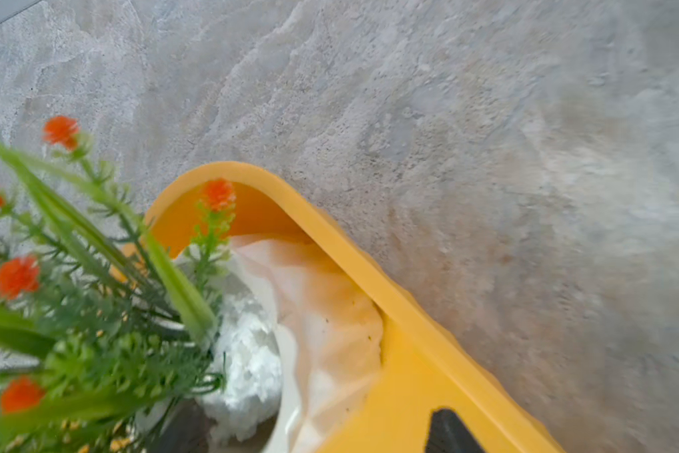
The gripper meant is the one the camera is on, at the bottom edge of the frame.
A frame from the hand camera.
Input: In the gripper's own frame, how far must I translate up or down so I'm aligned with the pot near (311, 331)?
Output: 2.2 centimeters down.
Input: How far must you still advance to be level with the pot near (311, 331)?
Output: 5.0 centimeters forward.
